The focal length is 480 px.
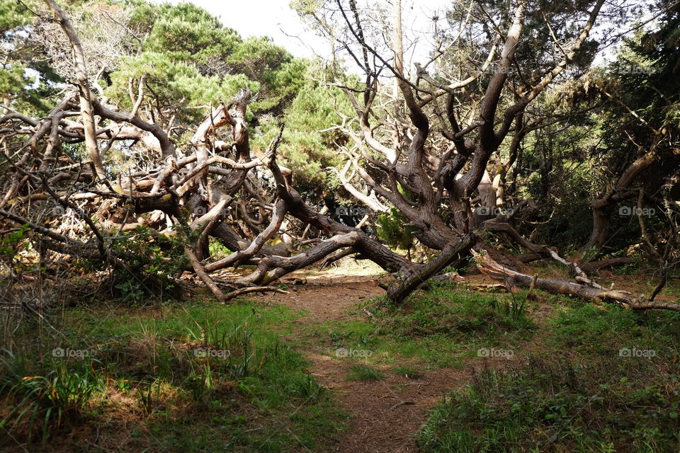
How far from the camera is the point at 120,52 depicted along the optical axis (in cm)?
1905

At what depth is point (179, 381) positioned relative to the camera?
3682 mm

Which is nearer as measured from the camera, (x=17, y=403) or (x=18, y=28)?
(x=17, y=403)

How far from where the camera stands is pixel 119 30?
1972 centimetres

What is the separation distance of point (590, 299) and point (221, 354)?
240 inches

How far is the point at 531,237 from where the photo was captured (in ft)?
44.2

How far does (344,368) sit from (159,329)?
6.43ft

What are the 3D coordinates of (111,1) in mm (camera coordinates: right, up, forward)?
(-10516, 10386, 22000)

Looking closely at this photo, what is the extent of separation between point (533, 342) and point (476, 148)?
21.0 feet

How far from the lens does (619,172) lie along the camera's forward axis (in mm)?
12031

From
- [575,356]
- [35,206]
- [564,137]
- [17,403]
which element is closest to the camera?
[17,403]

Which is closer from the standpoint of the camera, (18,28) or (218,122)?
(218,122)

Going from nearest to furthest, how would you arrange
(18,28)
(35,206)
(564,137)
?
1. (35,206)
2. (564,137)
3. (18,28)

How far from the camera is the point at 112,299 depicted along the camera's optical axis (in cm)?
655

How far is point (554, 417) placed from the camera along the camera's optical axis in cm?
328

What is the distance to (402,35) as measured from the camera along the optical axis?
11.8 m

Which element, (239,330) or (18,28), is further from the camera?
(18,28)

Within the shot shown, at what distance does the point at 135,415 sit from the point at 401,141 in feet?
42.2

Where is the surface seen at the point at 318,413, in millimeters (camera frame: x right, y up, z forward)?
(-171, -1480, 3775)

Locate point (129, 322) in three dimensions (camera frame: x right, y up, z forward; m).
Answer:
(-2.42, -1.11, 5.51)

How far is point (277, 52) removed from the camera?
22.4 meters

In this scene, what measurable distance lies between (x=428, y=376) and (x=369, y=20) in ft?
35.1

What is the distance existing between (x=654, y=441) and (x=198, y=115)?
573 inches
